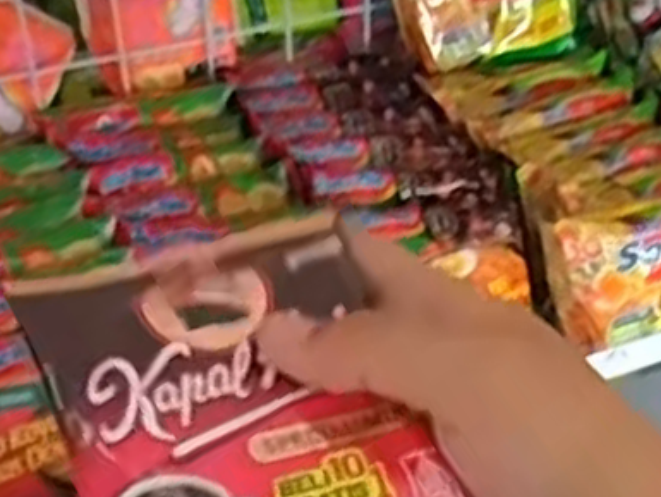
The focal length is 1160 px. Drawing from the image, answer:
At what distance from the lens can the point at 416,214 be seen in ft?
2.46

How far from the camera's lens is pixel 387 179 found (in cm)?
77.3

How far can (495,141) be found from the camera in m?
0.80

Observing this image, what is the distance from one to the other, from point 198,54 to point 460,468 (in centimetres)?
63.5

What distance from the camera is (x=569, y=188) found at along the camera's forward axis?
2.452 ft

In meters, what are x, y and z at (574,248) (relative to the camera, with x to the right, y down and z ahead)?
(0.150, 0.000, 0.708)

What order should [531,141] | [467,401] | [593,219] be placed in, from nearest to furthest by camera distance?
[467,401], [593,219], [531,141]

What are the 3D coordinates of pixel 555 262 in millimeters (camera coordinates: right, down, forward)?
(141, 9, 718)

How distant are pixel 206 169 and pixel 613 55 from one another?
1.058ft

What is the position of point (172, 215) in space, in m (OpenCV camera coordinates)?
(-0.101, -0.021, 0.753)

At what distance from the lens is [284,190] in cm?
77.2

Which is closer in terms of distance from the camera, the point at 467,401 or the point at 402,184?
the point at 467,401

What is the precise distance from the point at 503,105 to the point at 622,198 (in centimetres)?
13.6

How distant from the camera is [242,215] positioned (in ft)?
2.50

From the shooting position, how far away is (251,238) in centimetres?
31.7

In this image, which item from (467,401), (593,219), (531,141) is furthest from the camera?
(531,141)

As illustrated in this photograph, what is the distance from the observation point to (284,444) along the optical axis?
269 mm

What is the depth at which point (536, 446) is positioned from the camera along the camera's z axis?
26.2 centimetres

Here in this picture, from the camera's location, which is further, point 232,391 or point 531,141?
point 531,141

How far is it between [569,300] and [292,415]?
476mm

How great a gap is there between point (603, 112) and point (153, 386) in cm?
60.7

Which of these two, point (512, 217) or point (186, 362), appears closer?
point (186, 362)

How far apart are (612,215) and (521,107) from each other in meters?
0.15
